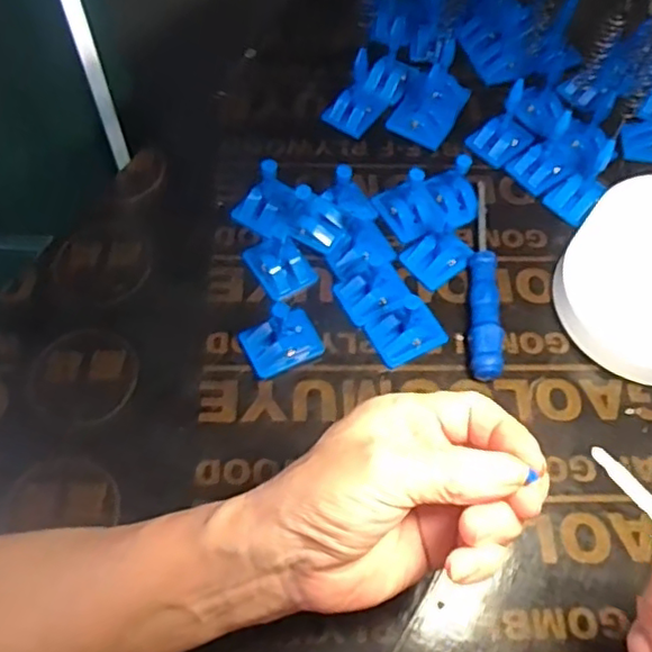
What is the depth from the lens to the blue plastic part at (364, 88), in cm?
49.3
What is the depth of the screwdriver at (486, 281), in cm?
43.5
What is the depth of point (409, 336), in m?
0.40
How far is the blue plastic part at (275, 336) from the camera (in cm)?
40.6
